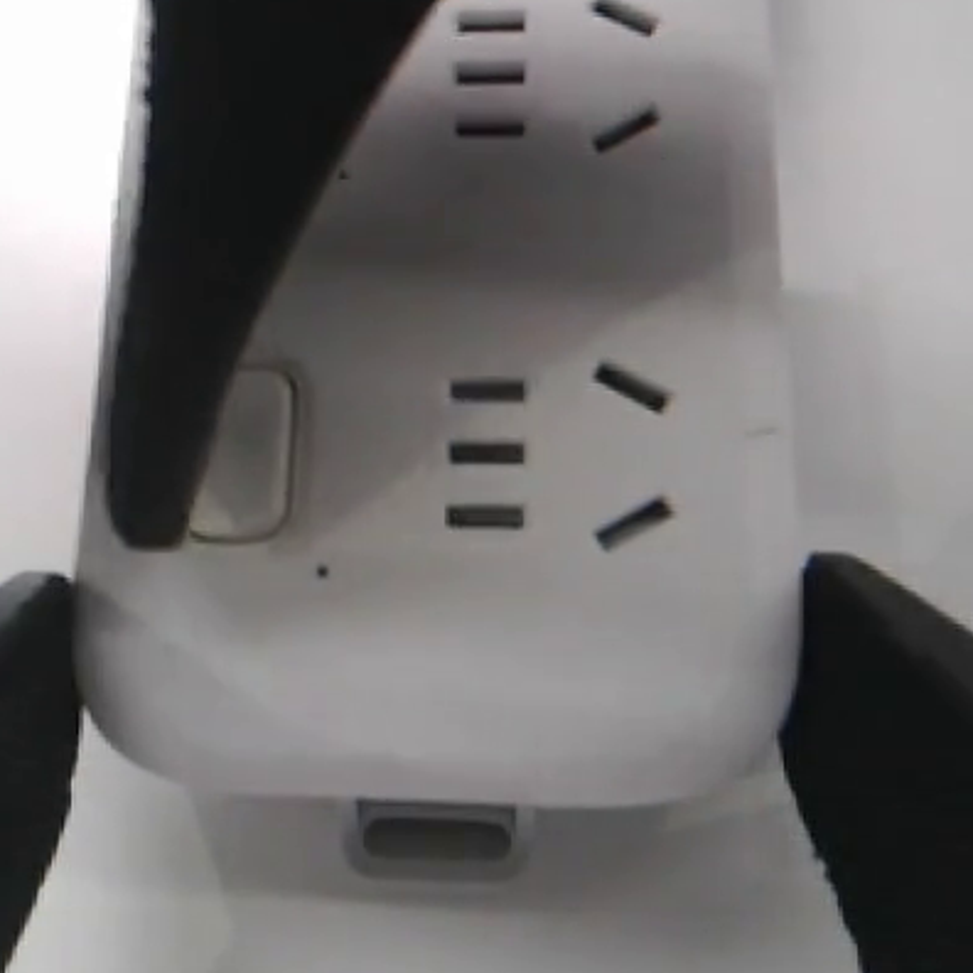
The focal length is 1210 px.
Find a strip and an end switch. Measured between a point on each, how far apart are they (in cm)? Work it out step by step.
Strip: at (450, 659), depth ≈ 11.0 cm
End switch: at (259, 453), depth ≈ 11.7 cm
Offset in the image plane ≈ 2.6 cm
Depth offset = 11.7 - 11.0 = 0.7 cm
Total distance = √(offset in the image plane² + depth offset²) = √(2.6² + 0.7²) = 2.7 cm
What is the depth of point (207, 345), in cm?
8.6
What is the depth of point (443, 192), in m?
0.123
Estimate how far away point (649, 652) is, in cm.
10.8
